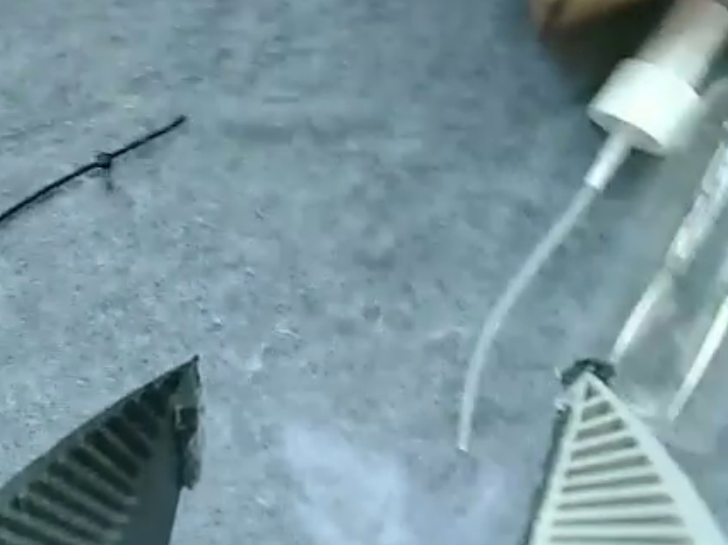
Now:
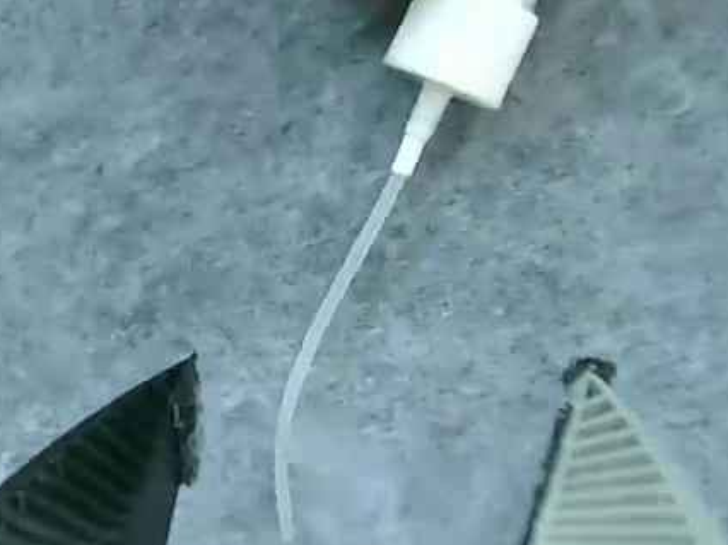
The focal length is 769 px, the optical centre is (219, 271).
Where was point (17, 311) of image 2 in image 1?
[291, 245]
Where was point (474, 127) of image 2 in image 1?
[642, 169]
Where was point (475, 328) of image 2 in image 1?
[627, 314]
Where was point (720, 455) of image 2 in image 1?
out of view
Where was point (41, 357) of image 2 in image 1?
[299, 280]
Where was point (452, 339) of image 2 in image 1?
[609, 318]
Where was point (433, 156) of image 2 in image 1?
[610, 183]
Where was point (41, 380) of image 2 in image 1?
[295, 296]
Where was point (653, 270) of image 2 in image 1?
out of view
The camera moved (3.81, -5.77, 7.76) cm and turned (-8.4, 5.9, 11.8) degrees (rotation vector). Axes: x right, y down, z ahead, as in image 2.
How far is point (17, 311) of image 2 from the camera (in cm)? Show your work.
In image 1: (291, 245)
Lens distortion: small
Corrected for the turn = (291, 245) rotated by (8.4, -5.9, -11.8) degrees = (194, 125)
Parallax in y = 125 - 311 = -186 px
Pixels from centre = 125 - 271 = -146 px
Depth = (focal length * move down - pixels from centre * move ahead) / parallax = (769 * (-5.77) - (-146) * 7.76) / (-186) = (-4437.13 - (-1132.96)) / (-186) = -3304.17 / (-186) = 17.8 cm
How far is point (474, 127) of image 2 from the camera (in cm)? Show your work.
In image 1: (642, 169)
Lens distortion: small
Corrected for the turn = (642, 169) rotated by (8.4, -5.9, -11.8) degrees = (518, -17)
Parallax in y = -17 - 127 = -144 px
Pixels from centre = -17 - 271 = -288 px
Depth = (focal length * move down - pixels from centre * move ahead) / parallax = (769 * (-5.77) - (-288) * 7.76) / (-144) = (-4437.13 - (-2234.88)) / (-144) = -2202.25 / (-144) = 15.3 cm
